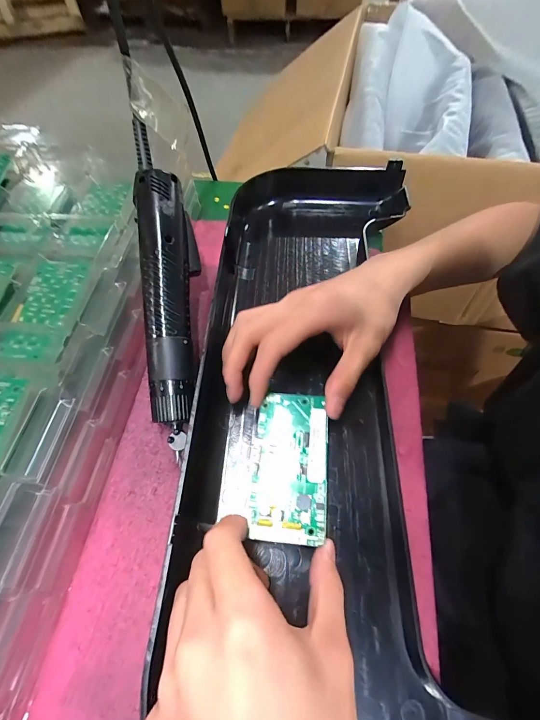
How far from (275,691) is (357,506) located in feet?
0.406

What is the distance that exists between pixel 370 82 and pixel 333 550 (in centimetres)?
64.3

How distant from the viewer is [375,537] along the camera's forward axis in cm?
21.4

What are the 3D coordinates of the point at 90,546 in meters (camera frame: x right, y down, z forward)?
(-0.119, 0.123, 0.216)

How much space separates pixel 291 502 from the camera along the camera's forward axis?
0.205 metres

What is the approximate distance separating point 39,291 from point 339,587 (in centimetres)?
29.7

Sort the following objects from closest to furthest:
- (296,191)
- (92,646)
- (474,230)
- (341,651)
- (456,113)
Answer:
(341,651), (92,646), (474,230), (296,191), (456,113)

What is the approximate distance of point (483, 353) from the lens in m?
0.653

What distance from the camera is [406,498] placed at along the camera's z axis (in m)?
0.227

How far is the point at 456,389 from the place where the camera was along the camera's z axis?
77.0 centimetres

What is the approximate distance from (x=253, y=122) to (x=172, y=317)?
66.5cm

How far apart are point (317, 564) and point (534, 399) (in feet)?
0.836

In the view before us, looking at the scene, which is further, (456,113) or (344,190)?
(456,113)

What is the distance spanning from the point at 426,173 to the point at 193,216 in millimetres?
289

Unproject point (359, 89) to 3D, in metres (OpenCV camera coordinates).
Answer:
(0.137, -0.412, 0.520)

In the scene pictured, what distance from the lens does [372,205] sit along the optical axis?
1.276 feet

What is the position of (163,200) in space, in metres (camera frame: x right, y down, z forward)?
(-0.081, -0.121, 0.257)

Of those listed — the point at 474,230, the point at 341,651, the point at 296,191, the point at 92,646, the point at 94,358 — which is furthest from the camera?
the point at 296,191

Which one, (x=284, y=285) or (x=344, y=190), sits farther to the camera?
(x=344, y=190)

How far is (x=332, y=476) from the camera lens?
0.233 m

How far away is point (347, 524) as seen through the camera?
0.217 metres

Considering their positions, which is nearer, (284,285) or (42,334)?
(42,334)

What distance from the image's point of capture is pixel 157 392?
24.1 cm
